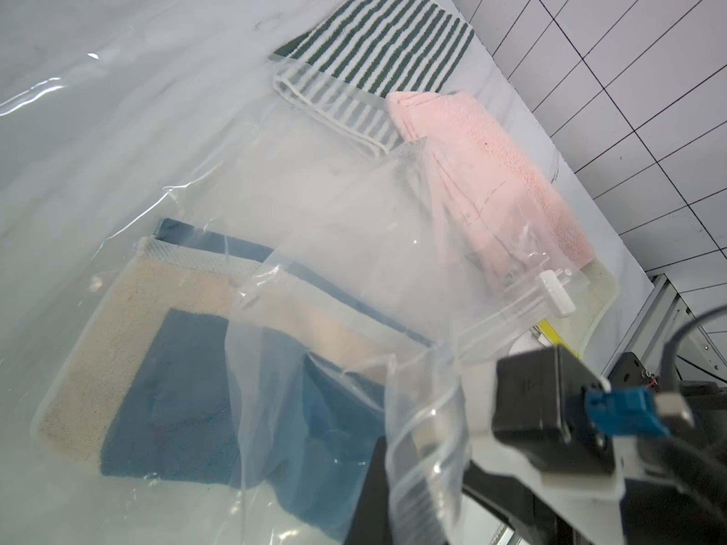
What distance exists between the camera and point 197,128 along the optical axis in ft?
1.077

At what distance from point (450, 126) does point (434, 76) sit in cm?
10.4

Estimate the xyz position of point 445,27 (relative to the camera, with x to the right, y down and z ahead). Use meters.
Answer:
(0.141, -0.392, 0.517)

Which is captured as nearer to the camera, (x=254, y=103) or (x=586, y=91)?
(x=254, y=103)

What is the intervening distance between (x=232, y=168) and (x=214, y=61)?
0.430 ft

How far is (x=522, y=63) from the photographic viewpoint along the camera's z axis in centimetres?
55.5

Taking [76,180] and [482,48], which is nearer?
[76,180]

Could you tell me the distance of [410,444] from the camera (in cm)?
8.3

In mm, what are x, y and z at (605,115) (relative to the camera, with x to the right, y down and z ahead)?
(410, -249, 495)

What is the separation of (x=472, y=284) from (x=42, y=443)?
39.9 centimetres

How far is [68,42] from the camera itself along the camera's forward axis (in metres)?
0.313

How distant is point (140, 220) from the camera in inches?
11.23

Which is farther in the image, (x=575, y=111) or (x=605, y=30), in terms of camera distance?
(x=575, y=111)

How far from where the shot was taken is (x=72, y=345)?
0.807 feet

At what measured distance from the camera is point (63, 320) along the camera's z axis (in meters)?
0.249

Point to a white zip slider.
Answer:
(554, 292)

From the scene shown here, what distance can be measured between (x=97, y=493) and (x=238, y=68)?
398mm

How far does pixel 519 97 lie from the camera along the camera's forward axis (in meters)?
0.545
